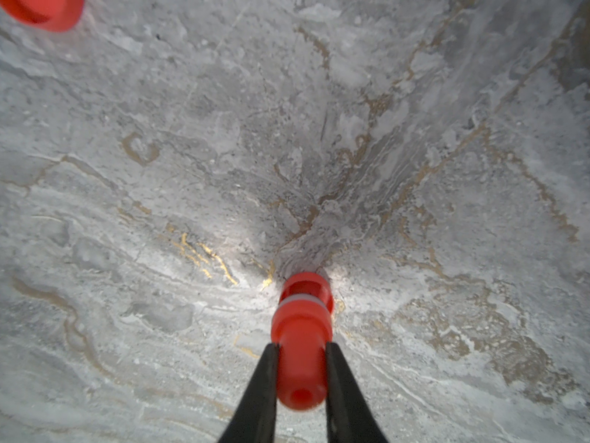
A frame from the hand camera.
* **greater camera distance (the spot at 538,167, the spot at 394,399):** The spot at 394,399
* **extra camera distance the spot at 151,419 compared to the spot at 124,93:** 2.1 inches
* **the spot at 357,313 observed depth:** 5.1 inches
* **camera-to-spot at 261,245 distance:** 4.6 inches
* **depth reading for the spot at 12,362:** 5.5 inches
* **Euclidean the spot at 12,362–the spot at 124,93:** 5.9 inches
